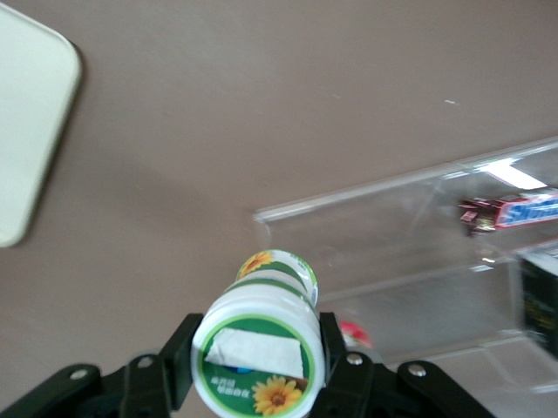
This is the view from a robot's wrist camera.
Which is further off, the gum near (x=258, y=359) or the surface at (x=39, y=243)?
surface at (x=39, y=243)
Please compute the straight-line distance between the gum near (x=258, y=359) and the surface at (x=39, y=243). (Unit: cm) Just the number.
41.7
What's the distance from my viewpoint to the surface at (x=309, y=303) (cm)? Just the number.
14.2
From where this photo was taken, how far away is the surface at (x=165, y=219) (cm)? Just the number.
40.5
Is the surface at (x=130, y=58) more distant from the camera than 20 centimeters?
Yes.
